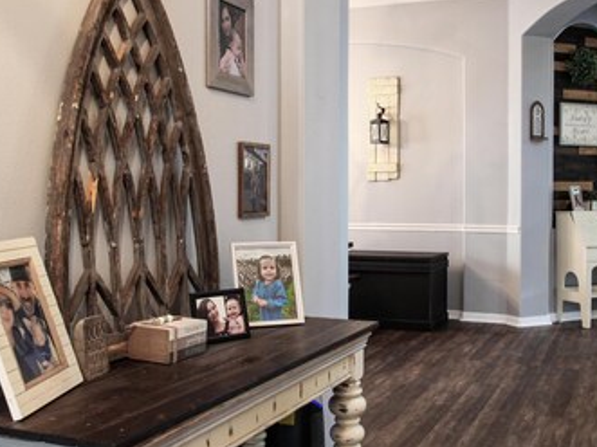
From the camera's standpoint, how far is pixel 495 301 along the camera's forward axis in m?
6.36

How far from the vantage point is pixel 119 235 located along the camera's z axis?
1.93 m

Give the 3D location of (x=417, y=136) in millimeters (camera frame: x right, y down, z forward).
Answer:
(1059, -778, 6547)

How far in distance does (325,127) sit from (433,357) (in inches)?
106

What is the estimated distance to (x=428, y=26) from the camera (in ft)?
21.0

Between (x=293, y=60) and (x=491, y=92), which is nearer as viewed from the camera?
(x=293, y=60)

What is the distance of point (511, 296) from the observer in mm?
6276

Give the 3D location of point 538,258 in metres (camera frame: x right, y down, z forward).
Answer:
(2.03, 0.30, 6.27)

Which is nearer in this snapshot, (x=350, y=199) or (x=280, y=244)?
(x=280, y=244)

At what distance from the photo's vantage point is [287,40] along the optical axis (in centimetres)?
270

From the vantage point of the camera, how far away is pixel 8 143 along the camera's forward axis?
1604mm

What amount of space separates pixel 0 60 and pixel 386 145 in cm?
524

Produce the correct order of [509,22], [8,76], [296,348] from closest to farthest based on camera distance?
1. [8,76]
2. [296,348]
3. [509,22]

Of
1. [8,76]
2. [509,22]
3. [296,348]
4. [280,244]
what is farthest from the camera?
[509,22]

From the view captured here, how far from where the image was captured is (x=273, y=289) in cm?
231

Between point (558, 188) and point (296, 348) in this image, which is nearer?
point (296, 348)

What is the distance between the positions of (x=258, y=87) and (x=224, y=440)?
4.52 feet

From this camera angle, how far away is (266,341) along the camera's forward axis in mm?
2061

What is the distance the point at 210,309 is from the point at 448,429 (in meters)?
1.99

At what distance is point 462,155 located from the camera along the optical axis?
20.9 feet

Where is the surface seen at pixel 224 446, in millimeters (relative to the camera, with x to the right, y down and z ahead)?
(-158, 478, 1603)

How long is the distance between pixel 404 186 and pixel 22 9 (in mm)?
5235

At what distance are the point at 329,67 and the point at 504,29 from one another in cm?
366
